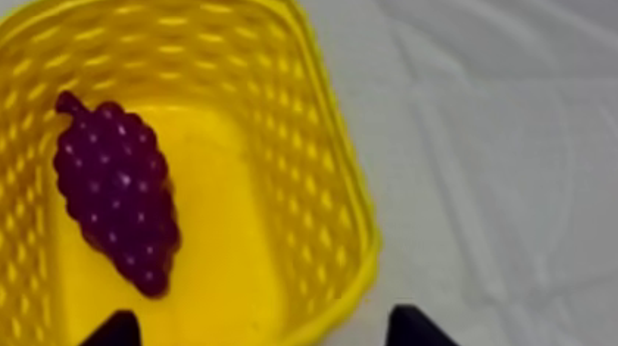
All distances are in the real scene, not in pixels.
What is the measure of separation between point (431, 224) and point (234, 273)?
0.128 metres

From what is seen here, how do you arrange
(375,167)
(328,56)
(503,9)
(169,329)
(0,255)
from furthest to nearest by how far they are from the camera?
1. (503,9)
2. (328,56)
3. (375,167)
4. (169,329)
5. (0,255)

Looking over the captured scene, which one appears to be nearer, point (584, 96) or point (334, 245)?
point (334, 245)

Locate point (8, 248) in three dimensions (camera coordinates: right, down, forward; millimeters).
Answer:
(-148, 36, 251)

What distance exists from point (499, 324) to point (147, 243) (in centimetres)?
21.3

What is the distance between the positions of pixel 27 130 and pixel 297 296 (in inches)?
7.20

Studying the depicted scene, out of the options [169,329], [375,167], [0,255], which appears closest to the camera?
[0,255]

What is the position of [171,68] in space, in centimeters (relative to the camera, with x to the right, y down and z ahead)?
(-8.7, -6.7, 35.3)

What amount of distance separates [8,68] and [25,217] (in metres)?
0.083

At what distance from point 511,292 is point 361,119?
0.153 m

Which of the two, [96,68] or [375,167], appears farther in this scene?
[375,167]

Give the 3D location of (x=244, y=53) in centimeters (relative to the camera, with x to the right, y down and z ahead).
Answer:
(-3.8, -7.2, 33.7)

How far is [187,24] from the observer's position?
1.069 feet

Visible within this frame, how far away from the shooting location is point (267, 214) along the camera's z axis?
33.6cm

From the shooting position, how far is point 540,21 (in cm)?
47.5

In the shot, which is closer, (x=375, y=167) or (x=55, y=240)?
(x=55, y=240)

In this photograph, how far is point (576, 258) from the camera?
1.178ft

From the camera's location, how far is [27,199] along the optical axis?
28.9 centimetres

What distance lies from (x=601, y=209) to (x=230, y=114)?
274mm

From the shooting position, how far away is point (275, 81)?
32.8cm

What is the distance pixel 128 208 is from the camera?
0.944 feet

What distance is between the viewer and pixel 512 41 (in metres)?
0.453

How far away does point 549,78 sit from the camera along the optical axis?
43.9 centimetres
